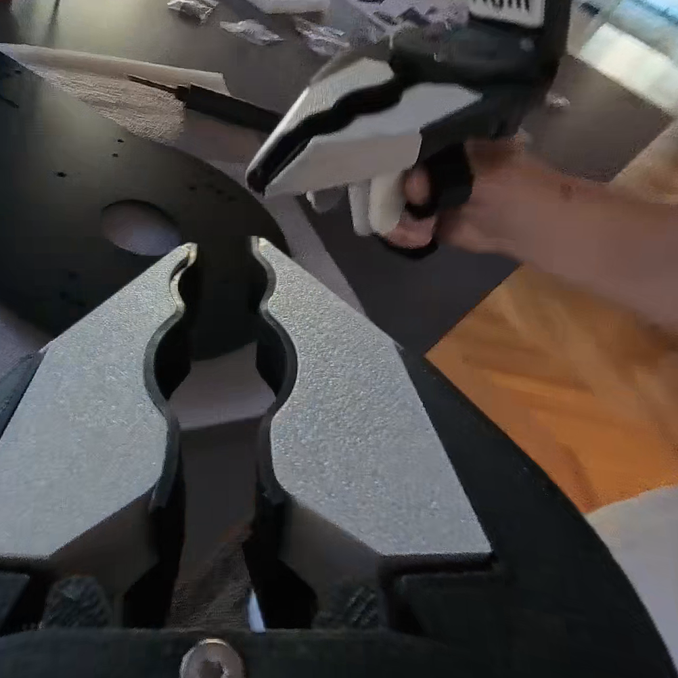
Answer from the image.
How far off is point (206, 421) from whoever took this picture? 21 cm
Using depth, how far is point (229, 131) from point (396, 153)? 18 cm
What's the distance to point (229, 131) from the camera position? 35 cm
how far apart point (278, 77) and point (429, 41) 23 cm
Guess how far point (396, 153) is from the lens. 22 cm
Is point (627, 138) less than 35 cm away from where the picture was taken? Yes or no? no
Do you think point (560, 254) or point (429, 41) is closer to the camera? point (429, 41)
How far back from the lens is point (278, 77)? 45 cm
